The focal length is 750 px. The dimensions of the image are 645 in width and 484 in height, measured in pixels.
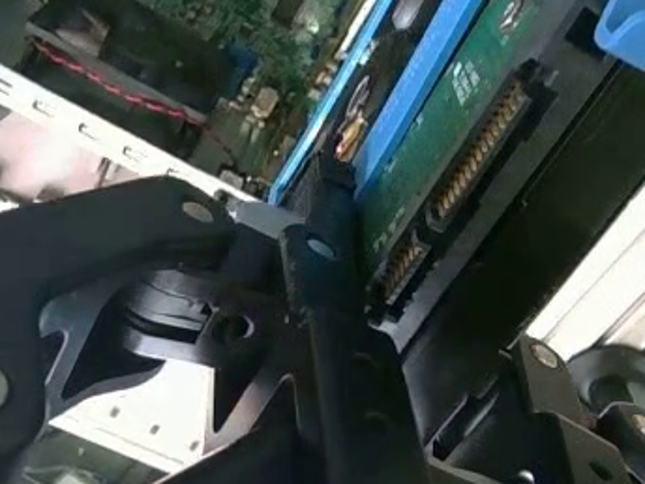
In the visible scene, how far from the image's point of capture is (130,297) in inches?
4.04

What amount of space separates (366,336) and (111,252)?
0.110 feet

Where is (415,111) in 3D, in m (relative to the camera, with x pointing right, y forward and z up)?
(0.017, 0.140, 0.024)

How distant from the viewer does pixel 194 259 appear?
0.105 m

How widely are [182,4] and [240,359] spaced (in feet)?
1.342

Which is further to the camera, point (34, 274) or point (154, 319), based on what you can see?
point (154, 319)

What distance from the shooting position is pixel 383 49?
177 mm

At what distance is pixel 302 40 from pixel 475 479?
0.422m

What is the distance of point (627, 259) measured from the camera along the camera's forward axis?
0.567 meters

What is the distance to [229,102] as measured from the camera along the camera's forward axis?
0.469m

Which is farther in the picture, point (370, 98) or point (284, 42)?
point (284, 42)

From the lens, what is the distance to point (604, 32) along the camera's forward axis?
92 mm

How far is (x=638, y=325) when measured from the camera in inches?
23.52

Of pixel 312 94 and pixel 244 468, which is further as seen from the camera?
pixel 312 94

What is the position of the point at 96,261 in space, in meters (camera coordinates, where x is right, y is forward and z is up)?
(-0.027, 0.091, -0.002)

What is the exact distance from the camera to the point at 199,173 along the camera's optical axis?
35.8 cm

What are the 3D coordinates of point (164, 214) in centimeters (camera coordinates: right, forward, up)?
(-2.2, 10.5, 0.4)

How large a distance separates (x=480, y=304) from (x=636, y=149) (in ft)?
0.108

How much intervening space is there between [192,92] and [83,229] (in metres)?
0.299

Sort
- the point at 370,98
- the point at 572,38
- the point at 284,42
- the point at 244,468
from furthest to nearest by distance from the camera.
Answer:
the point at 284,42 → the point at 370,98 → the point at 572,38 → the point at 244,468

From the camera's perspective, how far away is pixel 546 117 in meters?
0.104

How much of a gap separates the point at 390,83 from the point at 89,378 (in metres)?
0.093

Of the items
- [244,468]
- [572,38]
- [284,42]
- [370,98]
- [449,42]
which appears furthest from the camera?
[284,42]
